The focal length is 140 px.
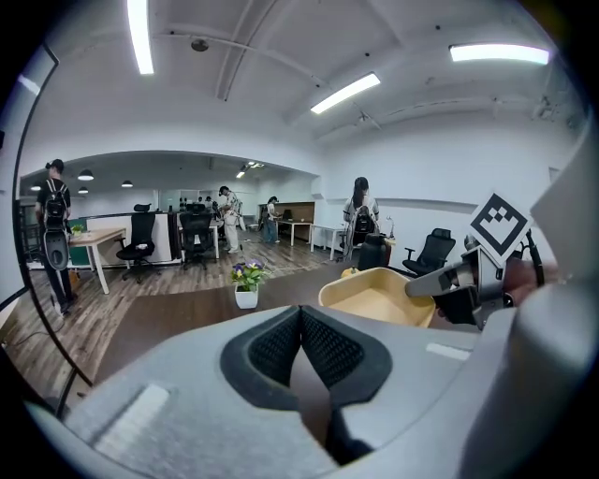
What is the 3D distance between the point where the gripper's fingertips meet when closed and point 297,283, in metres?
0.497

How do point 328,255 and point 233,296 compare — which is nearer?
point 233,296

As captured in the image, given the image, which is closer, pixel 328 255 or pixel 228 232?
pixel 228 232

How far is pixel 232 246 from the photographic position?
322.1 cm

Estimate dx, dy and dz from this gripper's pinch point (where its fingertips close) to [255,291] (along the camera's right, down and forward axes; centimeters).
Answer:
(-13.3, 10.3, 28.4)

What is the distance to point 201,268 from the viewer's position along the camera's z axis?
2.226 metres

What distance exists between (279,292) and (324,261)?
8.876 ft

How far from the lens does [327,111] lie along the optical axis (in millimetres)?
2356

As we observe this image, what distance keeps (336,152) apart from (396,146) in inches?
60.43

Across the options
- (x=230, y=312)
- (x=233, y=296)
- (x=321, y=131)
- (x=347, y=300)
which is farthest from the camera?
(x=321, y=131)

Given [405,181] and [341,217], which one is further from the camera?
[341,217]

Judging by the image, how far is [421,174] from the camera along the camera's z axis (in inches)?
74.48

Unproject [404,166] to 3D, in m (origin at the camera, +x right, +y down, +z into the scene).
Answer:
(1.992, -1.362, 2.098)

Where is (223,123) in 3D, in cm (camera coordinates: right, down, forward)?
(-147.6, -228.4, 211.9)

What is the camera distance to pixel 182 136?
5.855ft

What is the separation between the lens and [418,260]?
1.913 meters

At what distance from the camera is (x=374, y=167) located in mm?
2578

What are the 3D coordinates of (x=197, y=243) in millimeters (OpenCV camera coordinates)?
(-1704, 86, 2081)

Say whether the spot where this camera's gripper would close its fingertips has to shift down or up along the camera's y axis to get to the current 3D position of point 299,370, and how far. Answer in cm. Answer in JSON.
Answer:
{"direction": "down", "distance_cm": 21.0}

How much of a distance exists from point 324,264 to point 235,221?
225.8 centimetres

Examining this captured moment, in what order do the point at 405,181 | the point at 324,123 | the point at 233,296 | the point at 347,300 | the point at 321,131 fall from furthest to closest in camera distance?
the point at 321,131, the point at 324,123, the point at 405,181, the point at 233,296, the point at 347,300

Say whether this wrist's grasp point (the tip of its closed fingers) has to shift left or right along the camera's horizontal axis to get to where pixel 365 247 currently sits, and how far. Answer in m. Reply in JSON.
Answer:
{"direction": "right", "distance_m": 0.328}

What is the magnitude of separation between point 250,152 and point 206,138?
0.909 metres

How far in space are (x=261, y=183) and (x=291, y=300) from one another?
19.342 ft

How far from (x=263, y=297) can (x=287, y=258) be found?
270.6cm

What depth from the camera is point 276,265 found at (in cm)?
271.6

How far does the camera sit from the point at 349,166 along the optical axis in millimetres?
3060
